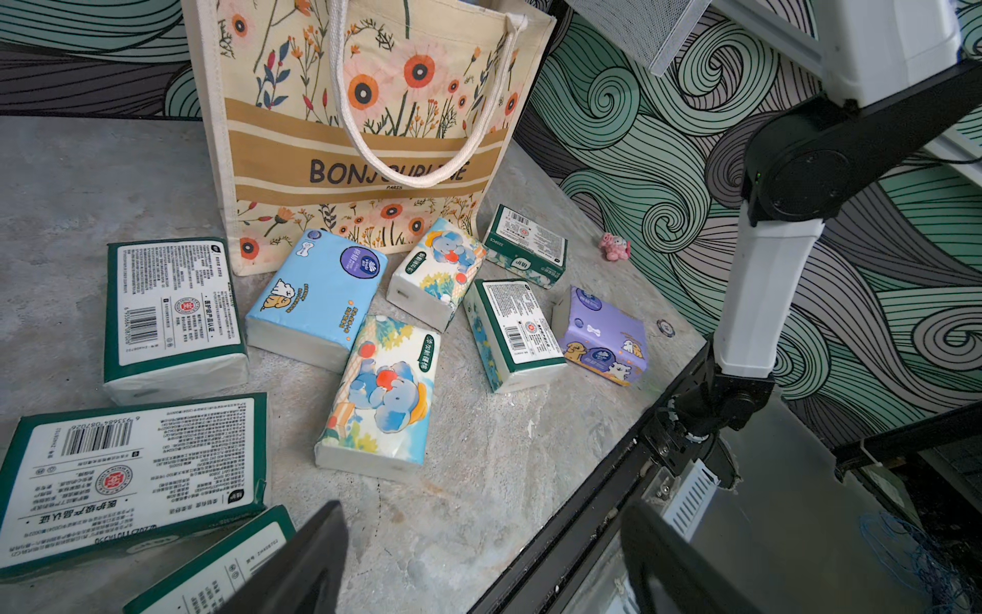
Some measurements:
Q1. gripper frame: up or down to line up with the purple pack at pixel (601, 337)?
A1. Down.

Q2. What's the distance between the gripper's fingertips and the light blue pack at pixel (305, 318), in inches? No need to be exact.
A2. 12 inches.

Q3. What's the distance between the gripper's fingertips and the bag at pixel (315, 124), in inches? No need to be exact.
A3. 14 inches.

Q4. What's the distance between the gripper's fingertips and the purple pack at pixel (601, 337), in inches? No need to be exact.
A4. 17 inches.

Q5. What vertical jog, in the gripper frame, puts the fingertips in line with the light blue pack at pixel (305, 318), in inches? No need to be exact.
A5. 3 inches down.

